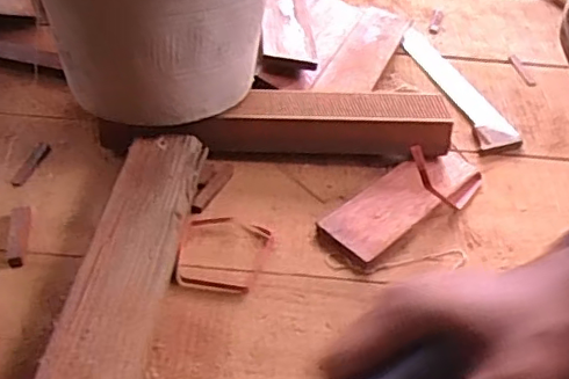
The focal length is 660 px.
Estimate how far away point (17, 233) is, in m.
0.60
